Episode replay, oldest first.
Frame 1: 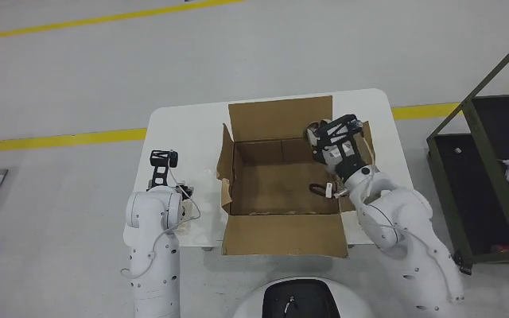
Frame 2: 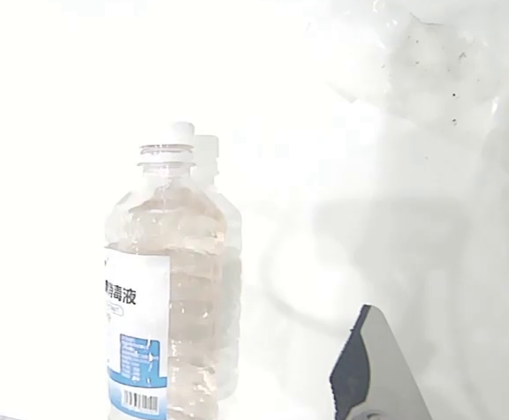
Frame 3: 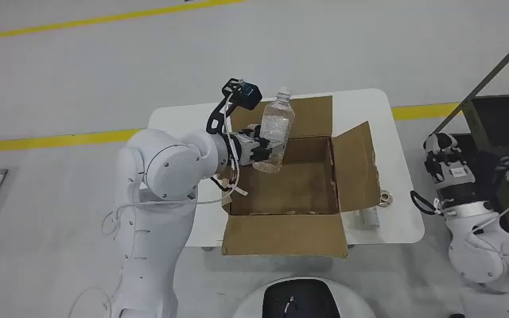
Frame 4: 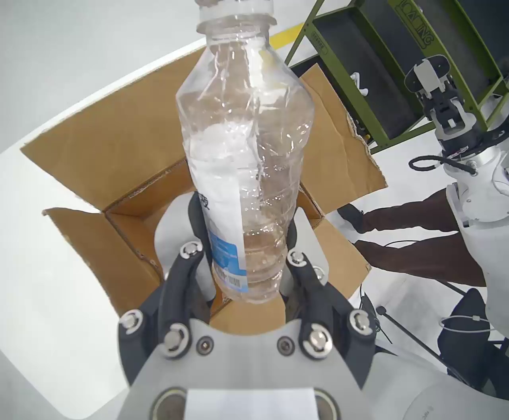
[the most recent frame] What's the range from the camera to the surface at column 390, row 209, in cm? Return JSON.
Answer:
{"answer_cm": 104.5}
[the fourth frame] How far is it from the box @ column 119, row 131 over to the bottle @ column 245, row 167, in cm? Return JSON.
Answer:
{"answer_cm": 23.5}
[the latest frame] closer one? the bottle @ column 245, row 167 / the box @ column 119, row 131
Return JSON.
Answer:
{"answer": "bottle"}
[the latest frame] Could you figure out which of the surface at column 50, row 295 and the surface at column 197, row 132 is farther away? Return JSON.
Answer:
{"answer": "surface at column 50, row 295"}
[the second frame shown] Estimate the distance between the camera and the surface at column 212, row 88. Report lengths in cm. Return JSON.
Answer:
{"answer_cm": 25.6}
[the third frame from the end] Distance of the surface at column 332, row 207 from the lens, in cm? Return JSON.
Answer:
{"answer_cm": 25.3}
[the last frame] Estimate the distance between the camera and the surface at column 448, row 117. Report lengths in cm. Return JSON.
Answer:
{"answer_cm": 25.8}
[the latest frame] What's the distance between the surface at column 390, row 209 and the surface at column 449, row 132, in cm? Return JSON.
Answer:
{"answer_cm": 92.6}
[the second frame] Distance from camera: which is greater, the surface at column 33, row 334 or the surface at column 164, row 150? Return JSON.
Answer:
{"answer": "surface at column 33, row 334"}
